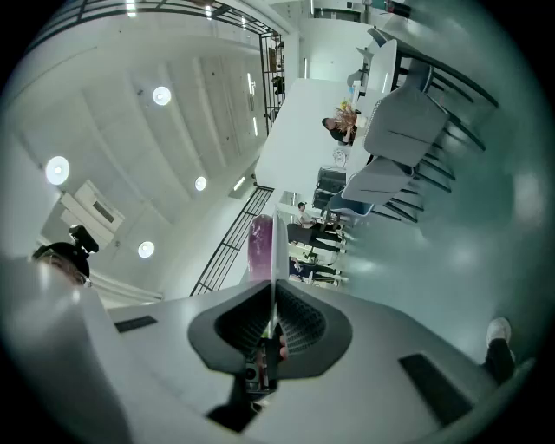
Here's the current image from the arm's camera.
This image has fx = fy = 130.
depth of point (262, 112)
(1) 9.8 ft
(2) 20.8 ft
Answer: 2
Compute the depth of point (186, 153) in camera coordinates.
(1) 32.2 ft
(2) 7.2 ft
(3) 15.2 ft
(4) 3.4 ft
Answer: 3
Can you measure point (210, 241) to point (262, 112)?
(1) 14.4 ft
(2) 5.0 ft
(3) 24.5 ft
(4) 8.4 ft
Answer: 3
